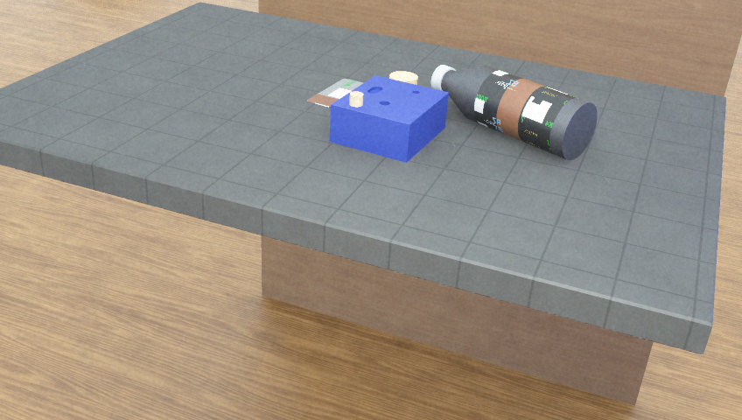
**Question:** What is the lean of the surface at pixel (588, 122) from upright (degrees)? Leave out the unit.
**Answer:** 0

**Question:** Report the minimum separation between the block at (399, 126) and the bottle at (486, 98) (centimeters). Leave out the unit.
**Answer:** 1.7

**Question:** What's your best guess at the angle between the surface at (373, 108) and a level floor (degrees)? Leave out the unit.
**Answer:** 0

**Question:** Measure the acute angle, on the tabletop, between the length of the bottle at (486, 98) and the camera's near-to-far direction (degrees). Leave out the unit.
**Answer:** 47

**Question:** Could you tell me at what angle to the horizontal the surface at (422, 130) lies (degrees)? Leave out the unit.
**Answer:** 90

